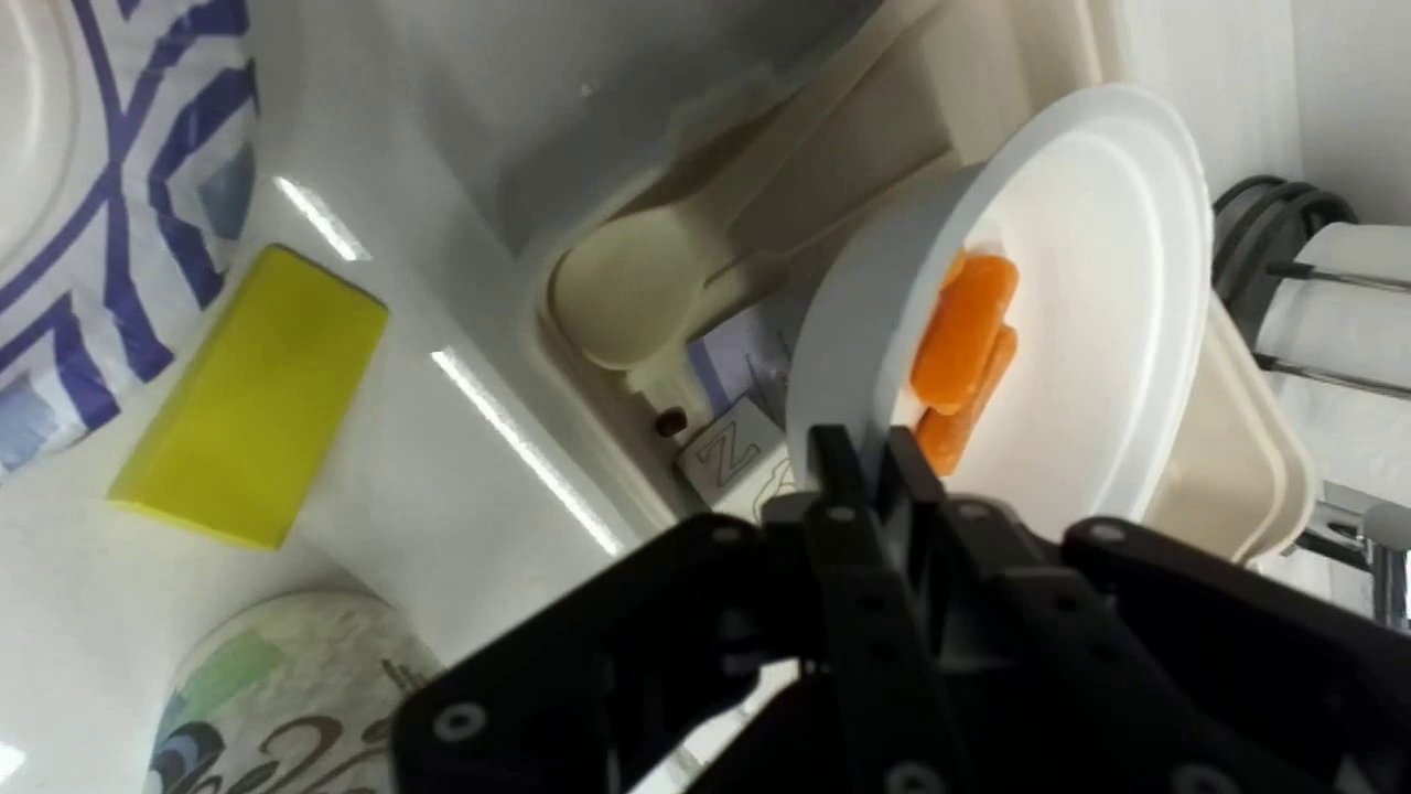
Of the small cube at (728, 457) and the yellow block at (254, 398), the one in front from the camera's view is the yellow block.
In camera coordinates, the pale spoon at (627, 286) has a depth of 22 cm.
